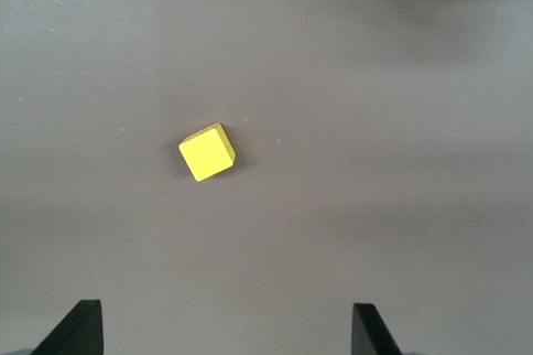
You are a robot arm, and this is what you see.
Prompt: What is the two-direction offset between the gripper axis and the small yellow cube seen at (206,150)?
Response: Left by 4.7 cm, then up by 3.0 cm.

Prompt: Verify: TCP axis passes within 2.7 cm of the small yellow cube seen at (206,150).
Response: No.

